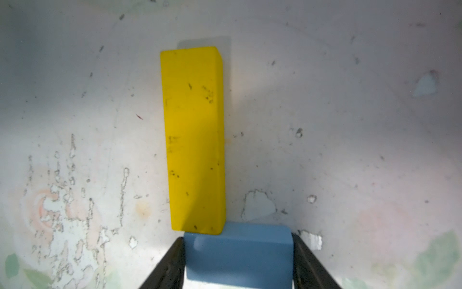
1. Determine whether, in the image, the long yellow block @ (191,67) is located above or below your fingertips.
In the image, the long yellow block @ (191,67) is above the fingertips.
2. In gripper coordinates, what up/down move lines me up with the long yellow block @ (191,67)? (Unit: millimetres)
It's 85 mm up in the gripper's frame.
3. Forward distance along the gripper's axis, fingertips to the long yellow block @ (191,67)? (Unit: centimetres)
2.3 cm.
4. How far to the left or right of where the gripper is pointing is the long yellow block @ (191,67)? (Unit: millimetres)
Just about 20 mm left.
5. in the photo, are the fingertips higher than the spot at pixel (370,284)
Yes.
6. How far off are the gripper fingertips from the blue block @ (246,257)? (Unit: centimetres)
approx 1.3 cm
